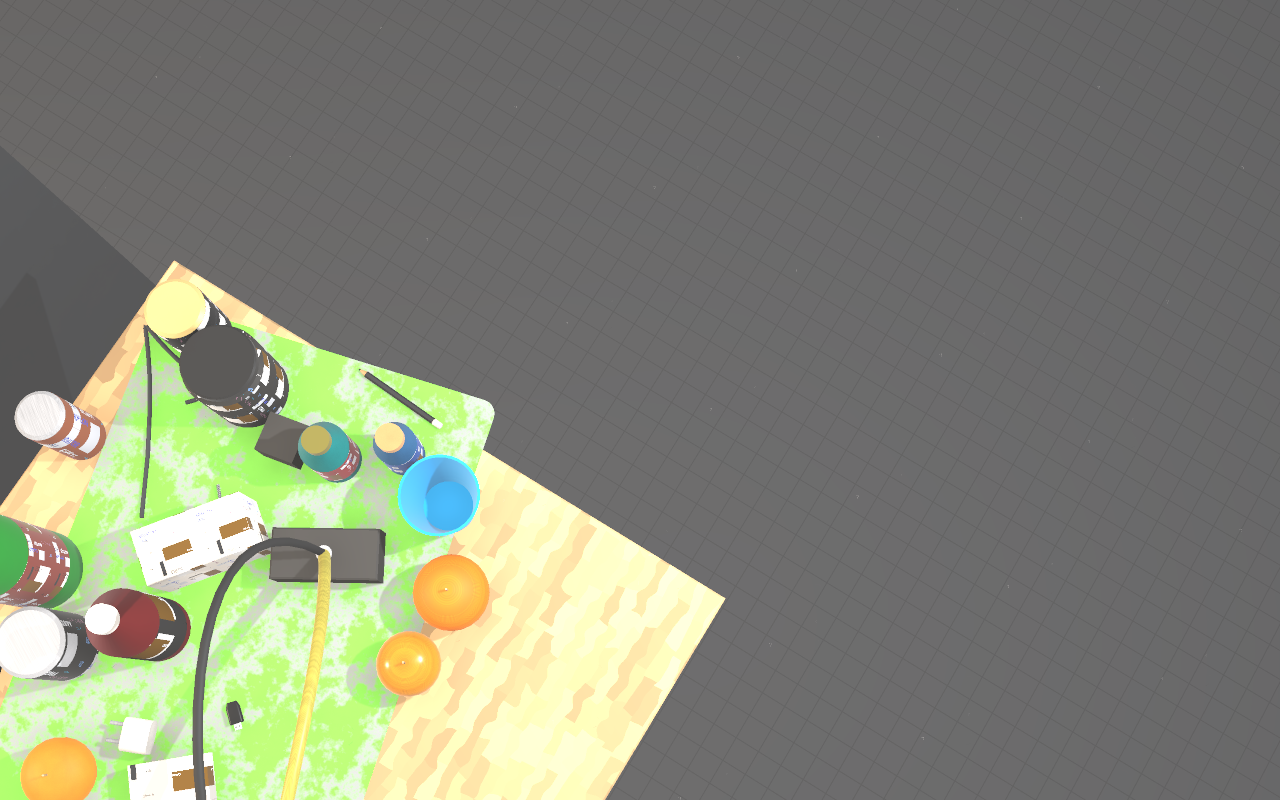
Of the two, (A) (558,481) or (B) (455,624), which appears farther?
(A) (558,481)

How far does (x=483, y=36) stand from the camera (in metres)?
2.827

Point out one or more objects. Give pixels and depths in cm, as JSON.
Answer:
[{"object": "plug", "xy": [234, 714], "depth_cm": 163.9}]

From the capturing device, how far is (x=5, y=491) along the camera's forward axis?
2.305 meters

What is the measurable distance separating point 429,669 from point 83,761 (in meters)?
0.374

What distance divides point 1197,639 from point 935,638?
1.487 ft

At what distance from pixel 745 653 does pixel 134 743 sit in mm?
1220

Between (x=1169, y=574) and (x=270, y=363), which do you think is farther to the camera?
(x=1169, y=574)

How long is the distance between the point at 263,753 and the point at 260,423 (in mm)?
363

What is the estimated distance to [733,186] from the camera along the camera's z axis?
2.768 metres

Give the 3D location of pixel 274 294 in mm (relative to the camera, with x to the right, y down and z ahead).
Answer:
(-661, -191, 2723)

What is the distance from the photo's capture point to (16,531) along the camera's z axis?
59.56 inches

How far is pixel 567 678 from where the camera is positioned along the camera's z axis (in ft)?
5.437

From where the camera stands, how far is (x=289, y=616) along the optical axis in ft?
5.476

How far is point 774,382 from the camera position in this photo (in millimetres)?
2693

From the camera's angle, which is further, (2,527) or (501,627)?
(501,627)

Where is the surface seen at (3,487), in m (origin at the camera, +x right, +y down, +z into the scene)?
(-0.969, 0.133, 2.291)

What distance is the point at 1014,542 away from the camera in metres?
2.636
